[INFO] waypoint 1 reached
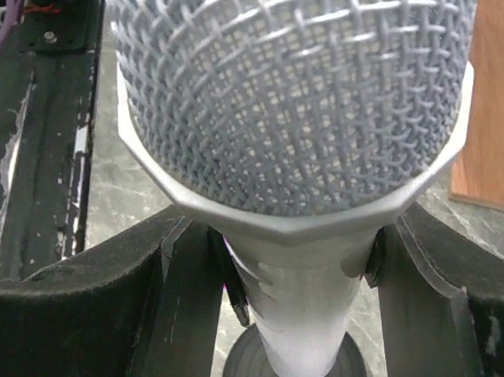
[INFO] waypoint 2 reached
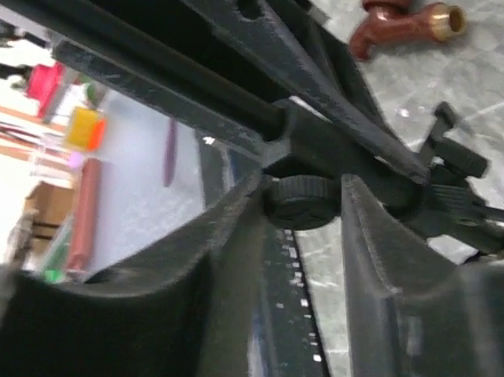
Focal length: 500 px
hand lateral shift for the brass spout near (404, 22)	63 mm to the right
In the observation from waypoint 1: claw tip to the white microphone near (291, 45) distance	95 mm
